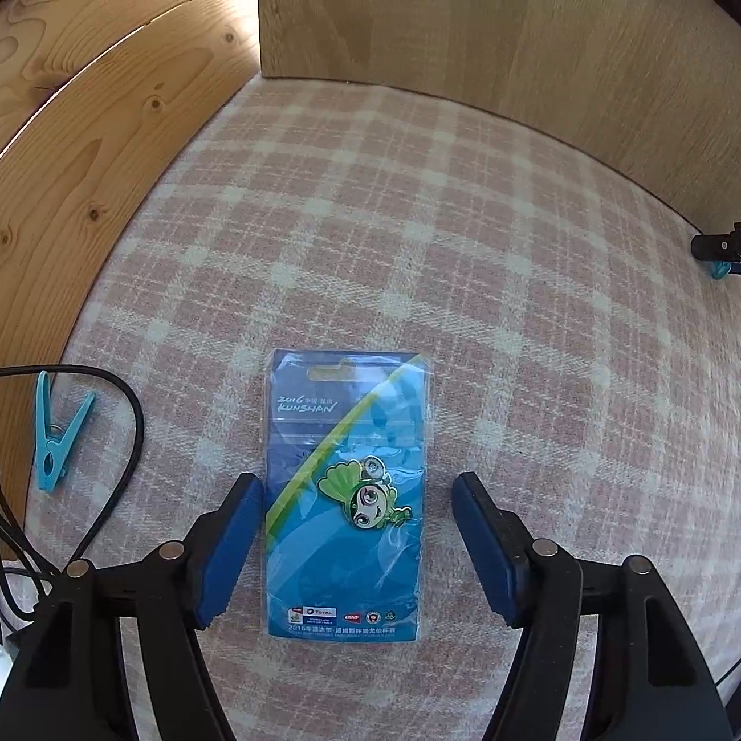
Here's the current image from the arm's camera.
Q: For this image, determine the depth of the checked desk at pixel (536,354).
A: 5.1 in
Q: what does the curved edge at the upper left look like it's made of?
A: Wood, with visible grain and knots.
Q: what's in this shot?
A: A blue card with a cartoon pin in clear plastic lies on a checked cloth surface between two gripper fingers, with a small clip and black cables to the left.
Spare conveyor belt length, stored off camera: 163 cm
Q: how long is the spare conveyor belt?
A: 163 cm
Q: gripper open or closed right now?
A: The gripper is open, with its fingers apart.
